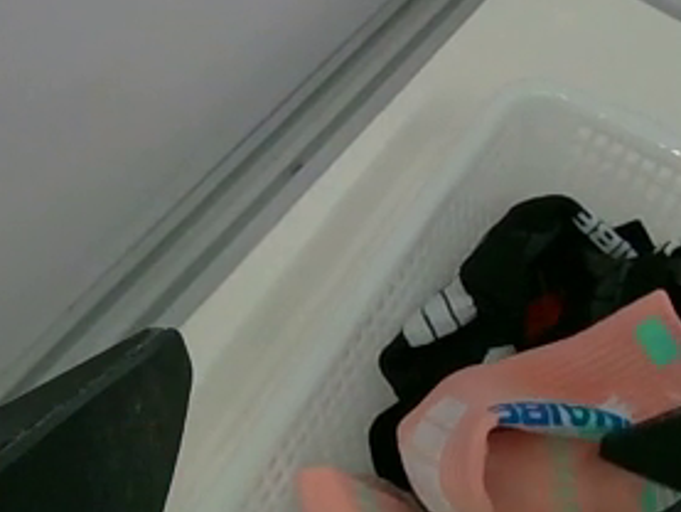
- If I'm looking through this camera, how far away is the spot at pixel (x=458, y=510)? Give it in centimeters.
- ~40cm
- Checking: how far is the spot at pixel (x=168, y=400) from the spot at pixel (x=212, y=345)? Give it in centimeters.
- ~42cm
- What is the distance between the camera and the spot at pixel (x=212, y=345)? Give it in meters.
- ~0.56m
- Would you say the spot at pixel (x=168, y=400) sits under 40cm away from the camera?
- yes
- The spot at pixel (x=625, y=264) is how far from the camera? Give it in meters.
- ~0.49m
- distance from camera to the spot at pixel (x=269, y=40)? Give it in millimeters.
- ~635mm
